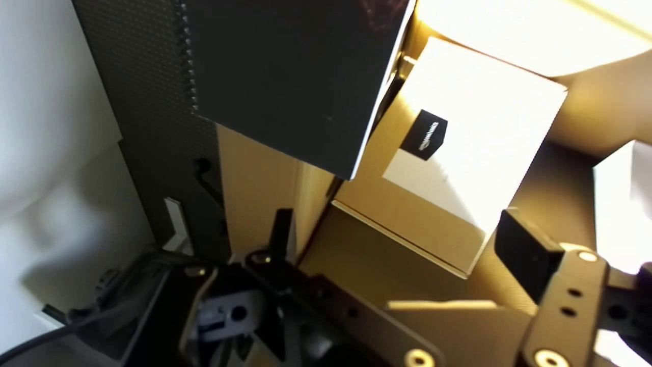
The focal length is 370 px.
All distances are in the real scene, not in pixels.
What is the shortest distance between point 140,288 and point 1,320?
94.5 cm

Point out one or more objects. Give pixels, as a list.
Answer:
- dark spiral notebook [292,84]

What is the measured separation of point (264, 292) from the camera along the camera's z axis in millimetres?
106

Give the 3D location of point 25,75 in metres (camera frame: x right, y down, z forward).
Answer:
(-1.063, -0.383, 1.314)

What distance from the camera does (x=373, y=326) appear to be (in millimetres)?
79

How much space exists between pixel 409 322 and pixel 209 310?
5.2 cm

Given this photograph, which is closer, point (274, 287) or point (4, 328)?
point (274, 287)

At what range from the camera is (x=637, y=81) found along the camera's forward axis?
0.37m

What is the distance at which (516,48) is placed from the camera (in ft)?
1.33

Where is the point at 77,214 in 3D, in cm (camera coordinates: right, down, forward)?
(-117.7, 14.0, 175.3)

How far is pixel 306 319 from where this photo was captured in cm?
8.9

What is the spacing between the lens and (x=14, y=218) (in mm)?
1497

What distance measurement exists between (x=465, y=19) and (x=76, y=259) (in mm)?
2090

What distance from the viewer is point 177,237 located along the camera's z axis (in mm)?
1972

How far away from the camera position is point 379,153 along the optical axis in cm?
42.5

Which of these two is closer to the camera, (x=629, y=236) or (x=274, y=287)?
(x=274, y=287)

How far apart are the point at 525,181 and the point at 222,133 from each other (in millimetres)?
362

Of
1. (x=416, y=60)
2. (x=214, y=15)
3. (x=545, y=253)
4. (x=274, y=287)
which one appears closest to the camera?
(x=274, y=287)
